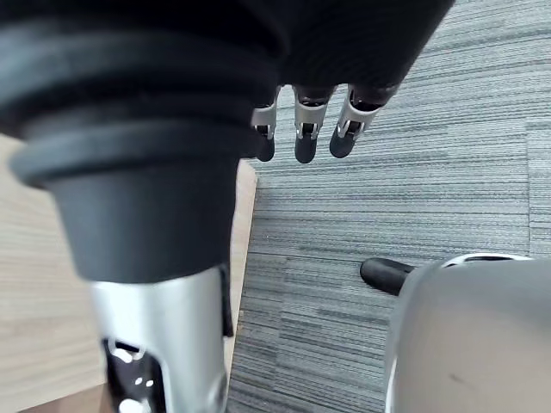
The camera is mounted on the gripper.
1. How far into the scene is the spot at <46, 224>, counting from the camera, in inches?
10.6 inches
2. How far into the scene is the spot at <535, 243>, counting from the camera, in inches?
18.4 inches
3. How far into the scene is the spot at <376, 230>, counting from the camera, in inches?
23.1 inches
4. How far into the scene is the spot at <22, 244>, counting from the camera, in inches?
9.9 inches
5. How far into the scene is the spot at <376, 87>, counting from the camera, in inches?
3.3 inches
